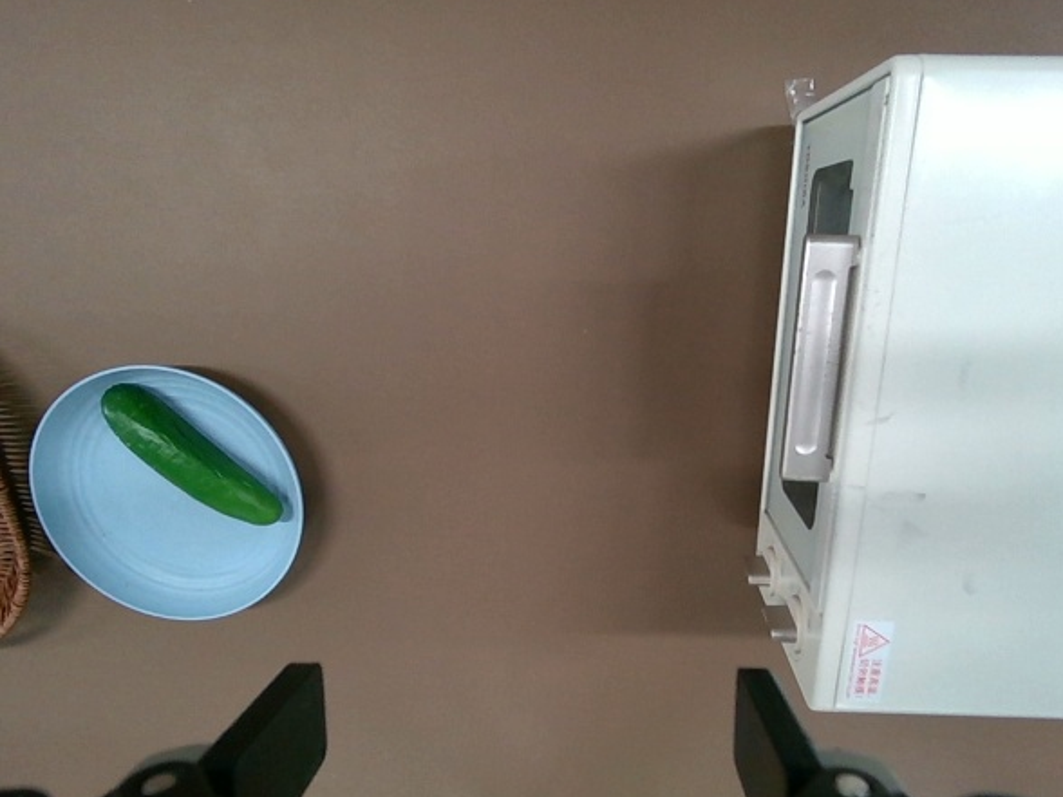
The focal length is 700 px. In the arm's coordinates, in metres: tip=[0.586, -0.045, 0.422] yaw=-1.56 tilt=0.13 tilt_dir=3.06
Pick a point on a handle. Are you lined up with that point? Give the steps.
Handle: pixel (816, 356)
Going straight down, the gripper lands at: (582, 360)
Gap right in the image ≈ 0.128 m
Gap up in the image ≈ 0.031 m
Image right, in the arm's axes = (cos(yaw), sin(yaw)) = (cos(-1.56), sin(-1.56)) = (0.011, -1.000)
Image up, in the arm's axes = (-sin(yaw), cos(yaw)) = (1.000, 0.011)
Move = gap right · image right + gap up · image up = 0.128 · (0.011, -1.000) + 0.031 · (1.000, 0.011) = (0.032, -0.128) m
Goal = tip + move = (0.586, -0.045) + (0.032, -0.128) = (0.618, -0.173) m
Distance to move = √(0.032² + (-0.128)²) = 0.132 m
Lined up (within 0.02 m)? 0.132 ≥ 0.02, so no
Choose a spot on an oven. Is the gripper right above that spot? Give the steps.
Oven: pixel (995, 394)
Going straight down, the gripper lands at: (582, 360)
Gap right in the image ≈ 0.217 m
Gap up in the image ≈ 0.012 m (as if seen from straight overhead; perspective puts the point's pixel below the landing spot)
Image right, in the arm's axes = (cos(yaw), sin(yaw)) = (cos(-1.56), sin(-1.56)) = (0.011, -1.000)
Image up, in the arm's axes = (-sin(yaw), cos(yaw)) = (1.000, 0.011)
Move = gap right · image right + gap up · image up = 0.217 · (0.011, -1.000) + 0.012 · (1.000, 0.011) = (0.014, -0.217) m
Goal = tip + move = (0.586, -0.045) + (0.014, -0.217) = (0.600, -0.262) m
Distance to move = √(0.014² + (-0.217)²) = 0.217 m
Lined up (within 0.02 m)? 0.217 ≥ 0.02, so no
